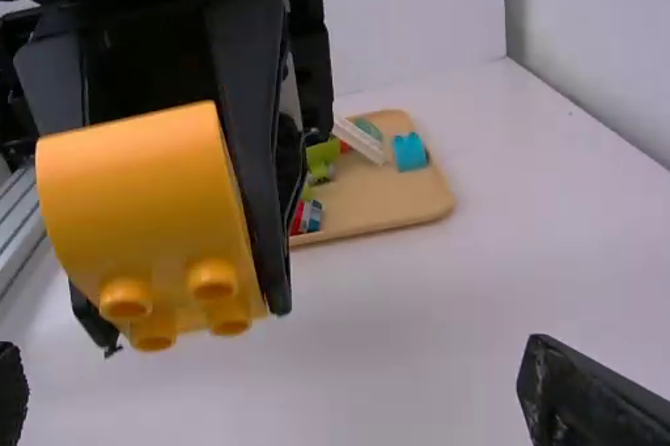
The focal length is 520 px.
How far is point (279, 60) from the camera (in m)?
0.130
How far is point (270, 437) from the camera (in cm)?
33.9
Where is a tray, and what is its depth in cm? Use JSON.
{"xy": [408, 203], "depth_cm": 52.8}
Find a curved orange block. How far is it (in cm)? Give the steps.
Location: (140, 194)
Endpoints: (55, 254), (244, 212)
Size in pixels = √((244 − 55)² + (254 − 212)²) = 194 px
Real size ≈ 3.4 cm
Distance from the camera = focal length × real size / size in pixels = 520 × 3.4 / 194 = 9.1 cm
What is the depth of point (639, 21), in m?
0.517
